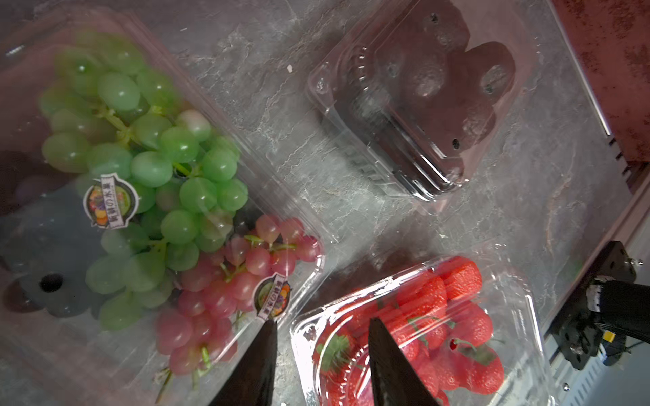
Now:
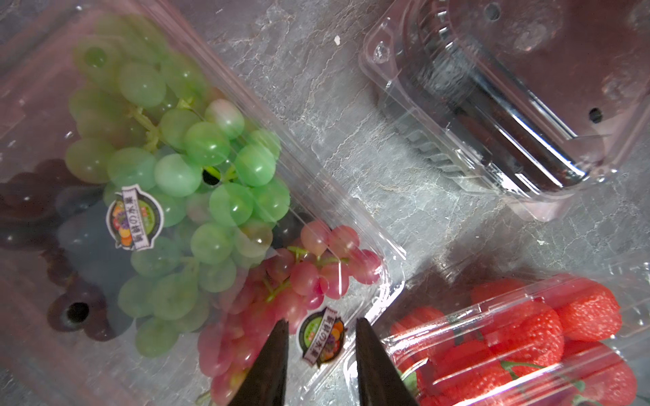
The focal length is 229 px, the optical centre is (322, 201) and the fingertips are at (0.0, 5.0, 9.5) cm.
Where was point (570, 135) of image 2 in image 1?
[442, 156]
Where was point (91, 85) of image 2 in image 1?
[63, 87]
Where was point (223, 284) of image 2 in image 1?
[187, 264]
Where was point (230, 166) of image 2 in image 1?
[196, 165]
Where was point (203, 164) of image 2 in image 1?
[174, 161]
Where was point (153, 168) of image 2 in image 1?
[130, 161]
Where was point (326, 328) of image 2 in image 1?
[276, 290]
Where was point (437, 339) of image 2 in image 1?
[360, 301]
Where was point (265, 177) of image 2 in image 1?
[229, 174]
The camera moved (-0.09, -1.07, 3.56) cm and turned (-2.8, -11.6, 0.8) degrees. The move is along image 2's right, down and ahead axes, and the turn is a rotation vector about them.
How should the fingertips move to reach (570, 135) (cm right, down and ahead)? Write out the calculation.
Same point in image 1: (442, 156)
Lens distortion: small
Without the rotation = (442, 156) rotated by (2.8, 11.6, -0.8) degrees = (510, 134)
Shift in x = 510 - 570 = -60 px
Pixels from centre = 510 - 322 = 188 px
Depth = (focal length * move right - pixels from centre * move ahead) / shift = (229 * (-0.09) - 188 * 3.56) / (-60) = (-20.61 - 669.28) / (-60) = -689.89 / (-60) = 11.5 cm
Right of the camera: about 12.5 cm
Down from the camera: about -3.1 cm
From the fingertips = (right, down, depth) - fingertips = (12.5, -3.1, 11.5) - (0.0, 5.0, 9.5) = (12.5, -8.1, 2.0) cm
If I closed now, would that point be between the fingertips? no
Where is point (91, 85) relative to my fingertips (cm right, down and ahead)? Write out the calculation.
Same point in image 1: (63, 87)
Lens distortion: small
Without the rotation = (63, 87) rotated by (2.8, 11.6, -0.8) degrees = (145, 97)
Shift in x = 145 - 91 = 54 px
Pixels from centre = 145 - 322 = -177 px
Depth = (focal length * move right - pixels from centre * move ahead) / shift = (229 * (-0.09) - (-177) * 3.56) / 54 = (-20.61 - (-630.12)) / 54 = 609.51 / 54 = 11.3 cm
Right of the camera: about -11.5 cm
Down from the camera: about -5.4 cm
From the fingertips = (right, down, depth) - fingertips = (-11.5, -5.4, 11.3) - (0.0, 5.0, 9.5) = (-11.5, -10.4, 1.8) cm
If I closed now, would that point be between the fingertips? no
